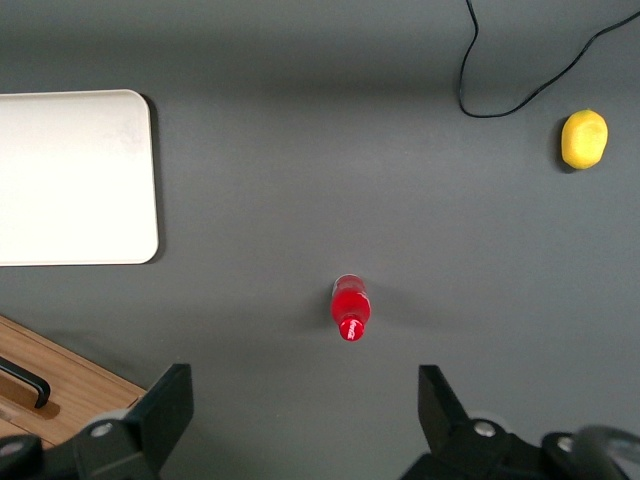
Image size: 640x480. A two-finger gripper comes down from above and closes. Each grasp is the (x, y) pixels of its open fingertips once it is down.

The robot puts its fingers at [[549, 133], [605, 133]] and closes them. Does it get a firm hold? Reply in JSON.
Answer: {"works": true}

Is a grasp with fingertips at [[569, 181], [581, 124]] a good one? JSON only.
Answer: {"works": false, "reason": "finger_hits_object"}

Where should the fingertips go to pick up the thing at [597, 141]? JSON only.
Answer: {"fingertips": [[572, 110], [574, 171]]}

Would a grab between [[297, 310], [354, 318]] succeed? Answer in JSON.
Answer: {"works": false, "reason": "finger_hits_object"}

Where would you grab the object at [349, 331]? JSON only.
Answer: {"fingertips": [[326, 334], [377, 306]]}

